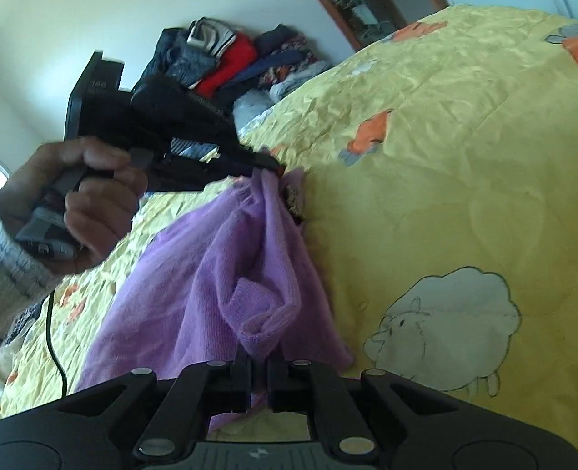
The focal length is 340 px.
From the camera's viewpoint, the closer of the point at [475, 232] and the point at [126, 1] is the point at [475, 232].
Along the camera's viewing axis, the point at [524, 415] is 8.5 cm out.
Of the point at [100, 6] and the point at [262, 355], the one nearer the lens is the point at [262, 355].
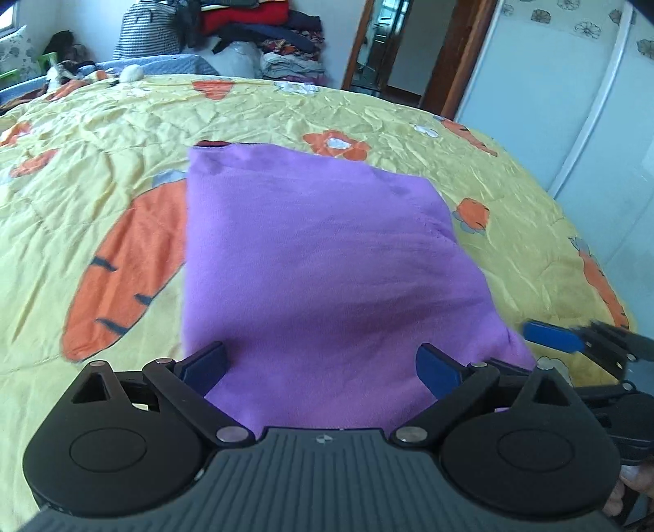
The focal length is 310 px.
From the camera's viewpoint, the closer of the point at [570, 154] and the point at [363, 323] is the point at [363, 323].
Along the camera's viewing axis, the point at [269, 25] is 138.5 cm out.
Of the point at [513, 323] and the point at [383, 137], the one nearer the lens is the point at [513, 323].
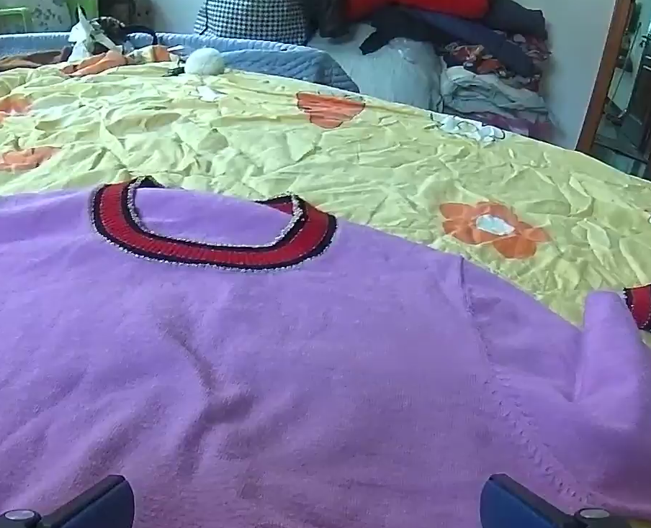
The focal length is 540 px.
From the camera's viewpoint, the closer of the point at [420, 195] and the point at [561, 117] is the point at [420, 195].
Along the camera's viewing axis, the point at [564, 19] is 202.5 cm out.
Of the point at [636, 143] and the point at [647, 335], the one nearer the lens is the point at [647, 335].
